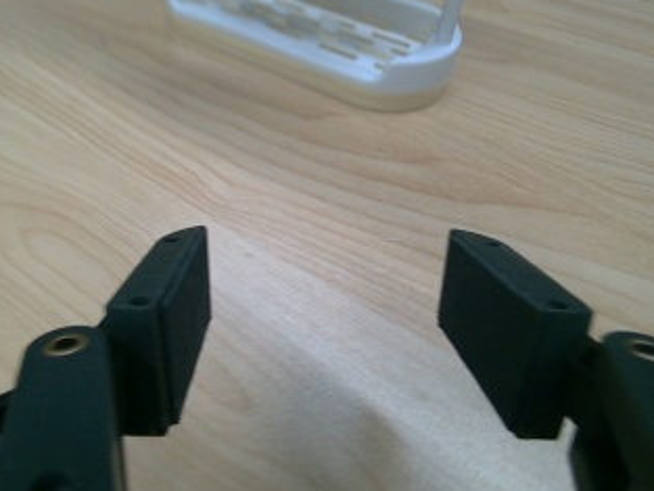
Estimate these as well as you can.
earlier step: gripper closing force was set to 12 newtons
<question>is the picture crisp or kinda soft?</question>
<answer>it's kinda soft and a bit blurry.</answer>
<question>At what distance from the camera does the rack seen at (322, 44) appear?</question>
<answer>About 22.7 centimeters</answer>
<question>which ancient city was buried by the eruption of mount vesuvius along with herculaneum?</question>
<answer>pompeii</answer>
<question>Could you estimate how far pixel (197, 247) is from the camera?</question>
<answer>About 9.0 centimeters</answer>
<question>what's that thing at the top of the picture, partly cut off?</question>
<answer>a white rack or tray with slots</answer>
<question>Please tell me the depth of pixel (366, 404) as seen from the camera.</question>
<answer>About 12.9 centimeters</answer>
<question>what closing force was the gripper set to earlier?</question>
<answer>12 newtons</answer>
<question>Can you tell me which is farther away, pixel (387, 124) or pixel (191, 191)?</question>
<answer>Pixel (387, 124)</answer>
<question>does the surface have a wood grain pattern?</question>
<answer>yes, you can see wood grain all over it.</answer>
